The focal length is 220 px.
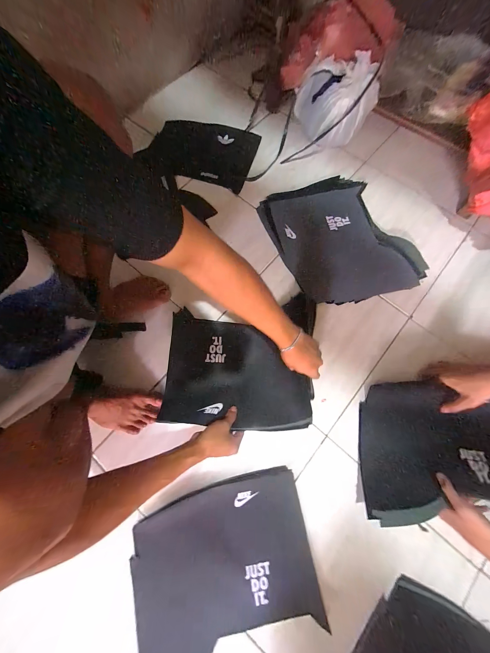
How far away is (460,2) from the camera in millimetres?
548

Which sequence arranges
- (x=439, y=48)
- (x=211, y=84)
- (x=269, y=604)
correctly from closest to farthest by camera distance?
(x=269, y=604) < (x=439, y=48) < (x=211, y=84)

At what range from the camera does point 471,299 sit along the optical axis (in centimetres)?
61.9

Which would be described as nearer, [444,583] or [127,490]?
[127,490]

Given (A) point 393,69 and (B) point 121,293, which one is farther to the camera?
(A) point 393,69

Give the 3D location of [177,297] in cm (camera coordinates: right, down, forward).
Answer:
(-24.2, -10.6, 80.1)

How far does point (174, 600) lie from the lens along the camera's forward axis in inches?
17.06

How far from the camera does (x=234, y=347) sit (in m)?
0.580

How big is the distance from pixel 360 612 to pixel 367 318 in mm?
615

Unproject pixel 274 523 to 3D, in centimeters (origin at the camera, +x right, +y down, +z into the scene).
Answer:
(6.5, 42.8, 48.5)

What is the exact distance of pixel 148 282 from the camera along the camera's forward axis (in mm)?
610

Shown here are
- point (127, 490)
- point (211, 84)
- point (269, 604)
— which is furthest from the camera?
point (211, 84)

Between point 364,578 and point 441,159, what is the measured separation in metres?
1.113

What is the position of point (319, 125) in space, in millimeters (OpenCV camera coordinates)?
(233, -631, 702)

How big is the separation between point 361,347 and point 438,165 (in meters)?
0.619

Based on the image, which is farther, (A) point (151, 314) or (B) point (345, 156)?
(B) point (345, 156)

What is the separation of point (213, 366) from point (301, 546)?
42.1cm

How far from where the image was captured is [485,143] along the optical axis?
0.510 m

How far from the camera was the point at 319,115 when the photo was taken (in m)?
0.687

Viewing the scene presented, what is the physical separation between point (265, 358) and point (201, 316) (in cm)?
20.9

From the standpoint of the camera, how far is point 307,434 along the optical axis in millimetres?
548

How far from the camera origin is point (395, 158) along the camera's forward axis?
72.3cm

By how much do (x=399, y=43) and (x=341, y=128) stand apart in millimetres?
233
